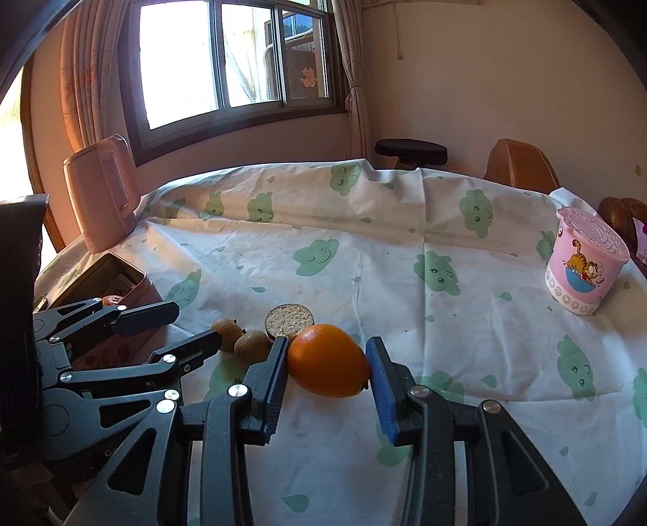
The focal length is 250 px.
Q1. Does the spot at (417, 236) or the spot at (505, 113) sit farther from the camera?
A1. the spot at (505, 113)

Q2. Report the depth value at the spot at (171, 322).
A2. 6.4 in

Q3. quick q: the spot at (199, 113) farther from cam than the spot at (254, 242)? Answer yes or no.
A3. yes

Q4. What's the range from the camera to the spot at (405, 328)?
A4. 6.8 in

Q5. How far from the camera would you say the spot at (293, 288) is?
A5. 8.7 in

